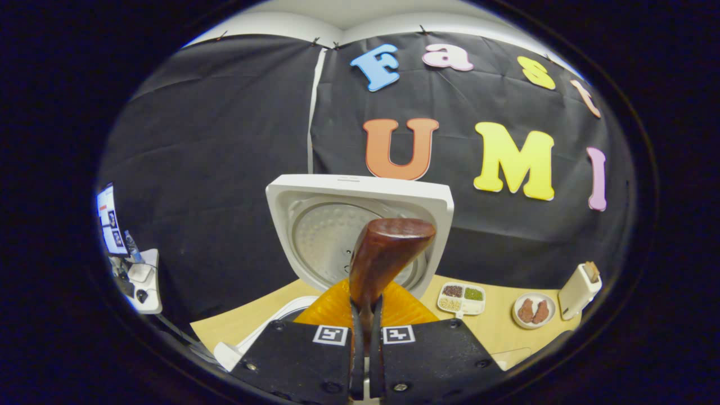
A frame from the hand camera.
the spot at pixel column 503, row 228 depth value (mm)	529
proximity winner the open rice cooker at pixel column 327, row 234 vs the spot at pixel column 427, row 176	open rice cooker at pixel column 327, row 234
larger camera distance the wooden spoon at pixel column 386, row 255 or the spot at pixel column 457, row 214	spot at pixel column 457, row 214
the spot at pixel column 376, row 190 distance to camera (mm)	167
